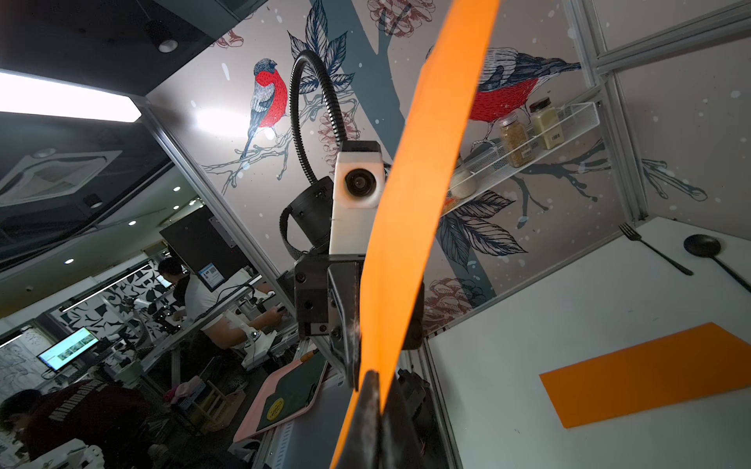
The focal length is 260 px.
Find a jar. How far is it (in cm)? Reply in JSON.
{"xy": [543, 116], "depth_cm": 60.9}
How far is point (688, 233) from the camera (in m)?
0.621
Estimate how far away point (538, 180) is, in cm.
76.5
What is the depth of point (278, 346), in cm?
133.1
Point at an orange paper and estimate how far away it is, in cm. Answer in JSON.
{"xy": [606, 388], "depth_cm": 47.1}
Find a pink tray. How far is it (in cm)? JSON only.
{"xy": [246, 432], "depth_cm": 91.0}
